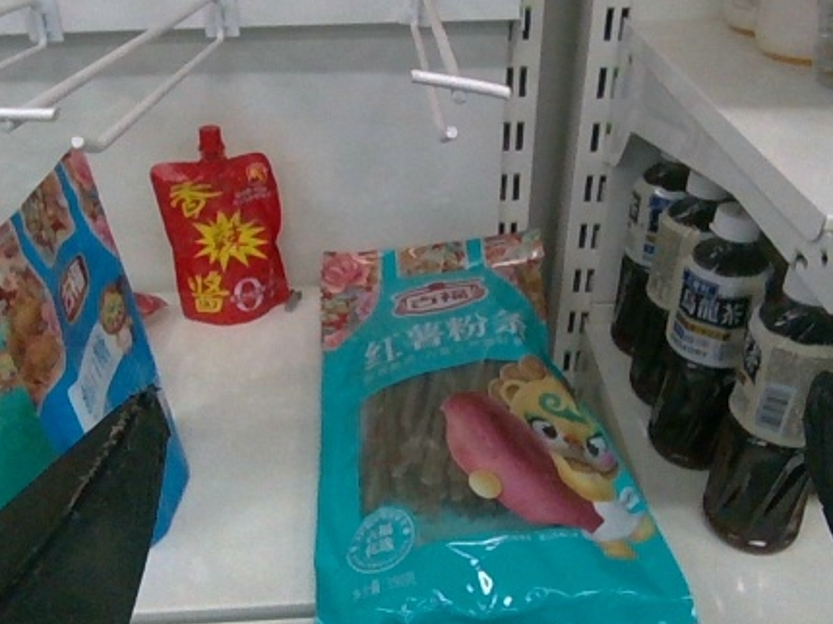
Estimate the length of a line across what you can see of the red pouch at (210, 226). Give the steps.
True span ≈ 9.2 cm
Endpoints: (169, 237), (280, 210)
Span in pixels = √((280 - 169)² + (237 - 210)²) = 114 px
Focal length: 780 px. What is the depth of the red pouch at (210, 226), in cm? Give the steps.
Depth = focal length × true span / span in pixels = 780 × 9.2 / 114 = 62.9 cm
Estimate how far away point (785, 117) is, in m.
0.429
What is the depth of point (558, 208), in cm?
73.8
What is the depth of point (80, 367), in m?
0.413
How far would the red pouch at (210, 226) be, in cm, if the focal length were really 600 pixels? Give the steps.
Depth = focal length × true span / span in pixels = 600 × 9.2 / 114 = 48.4 cm
